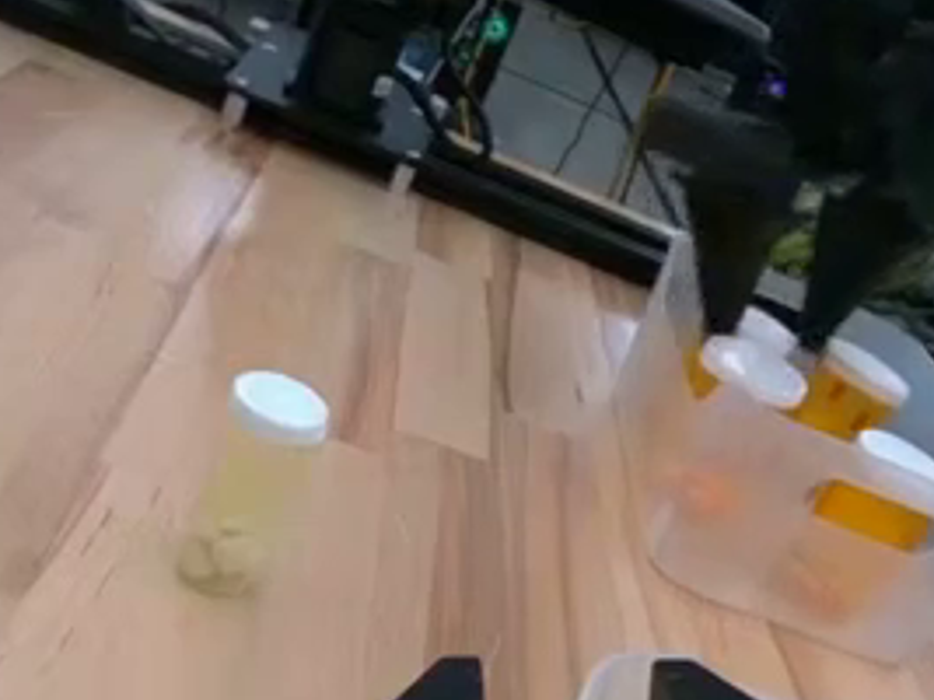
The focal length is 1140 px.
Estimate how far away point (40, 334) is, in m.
0.40
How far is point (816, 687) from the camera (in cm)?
42.8
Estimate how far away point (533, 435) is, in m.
0.50
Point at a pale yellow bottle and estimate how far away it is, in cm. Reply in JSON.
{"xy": [281, 414], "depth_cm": 30.1}
